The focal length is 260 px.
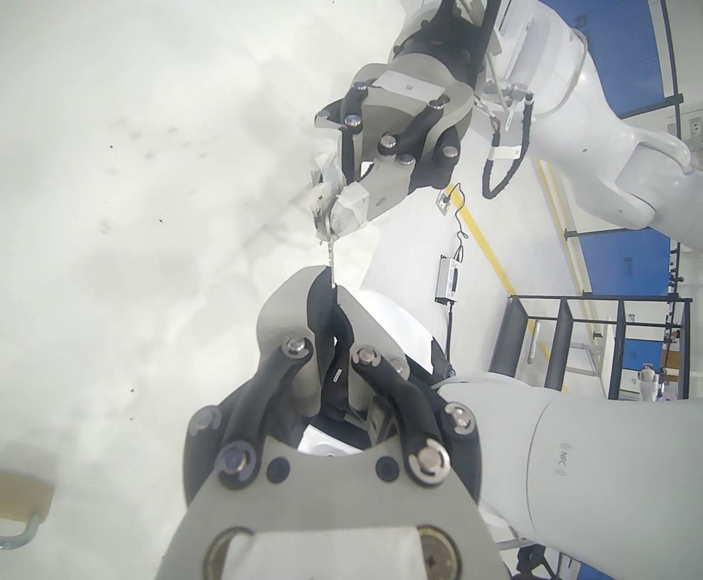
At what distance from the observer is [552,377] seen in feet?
6.087

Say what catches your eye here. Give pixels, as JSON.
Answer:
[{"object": "small metal key", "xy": [330, 253]}]

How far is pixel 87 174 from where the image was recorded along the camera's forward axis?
178 mm

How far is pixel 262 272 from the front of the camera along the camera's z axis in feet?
0.890

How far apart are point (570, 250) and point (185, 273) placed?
15.583ft

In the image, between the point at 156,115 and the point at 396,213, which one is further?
the point at 396,213

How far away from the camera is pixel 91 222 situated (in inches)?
7.15

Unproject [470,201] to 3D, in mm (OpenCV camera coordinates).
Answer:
(920, -630, 1843)

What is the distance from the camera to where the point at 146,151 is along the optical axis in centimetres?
20.1

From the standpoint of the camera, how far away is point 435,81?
154 mm

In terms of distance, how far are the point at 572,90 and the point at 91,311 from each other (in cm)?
42.5

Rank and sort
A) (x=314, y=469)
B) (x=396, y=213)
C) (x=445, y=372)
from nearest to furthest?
(x=314, y=469) → (x=445, y=372) → (x=396, y=213)

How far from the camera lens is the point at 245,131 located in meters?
0.252

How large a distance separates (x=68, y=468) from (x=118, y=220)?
0.190m

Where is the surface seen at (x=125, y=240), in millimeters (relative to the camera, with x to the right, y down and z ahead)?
(-167, -38, 196)

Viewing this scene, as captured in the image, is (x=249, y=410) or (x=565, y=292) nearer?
(x=249, y=410)

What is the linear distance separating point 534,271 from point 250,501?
329.6cm

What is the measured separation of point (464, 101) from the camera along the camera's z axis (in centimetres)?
14.3
